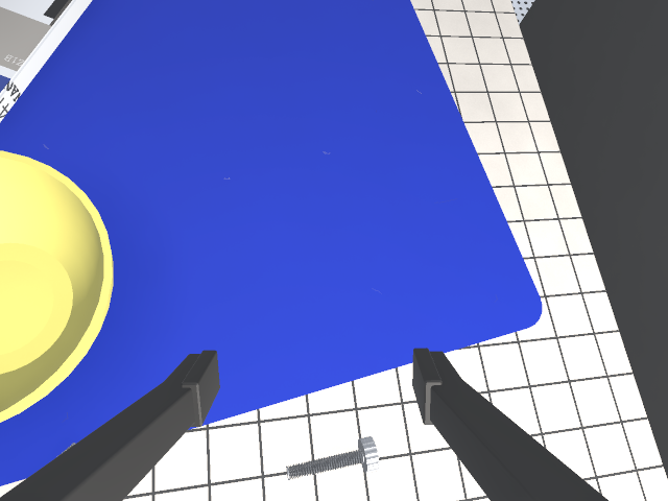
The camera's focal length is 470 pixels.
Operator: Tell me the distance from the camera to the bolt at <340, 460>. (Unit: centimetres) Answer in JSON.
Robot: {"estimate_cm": 20}
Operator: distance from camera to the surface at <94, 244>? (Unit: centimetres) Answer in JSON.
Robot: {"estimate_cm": 20}
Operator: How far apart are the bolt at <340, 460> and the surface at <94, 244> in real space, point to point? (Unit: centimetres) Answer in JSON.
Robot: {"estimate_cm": 14}
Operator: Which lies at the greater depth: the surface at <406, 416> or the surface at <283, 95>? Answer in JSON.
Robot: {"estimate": "surface at <283, 95>"}
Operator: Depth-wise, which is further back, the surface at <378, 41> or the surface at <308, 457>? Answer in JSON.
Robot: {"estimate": "surface at <378, 41>"}
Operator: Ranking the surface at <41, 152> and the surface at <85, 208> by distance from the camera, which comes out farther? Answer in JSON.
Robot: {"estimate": "surface at <41, 152>"}
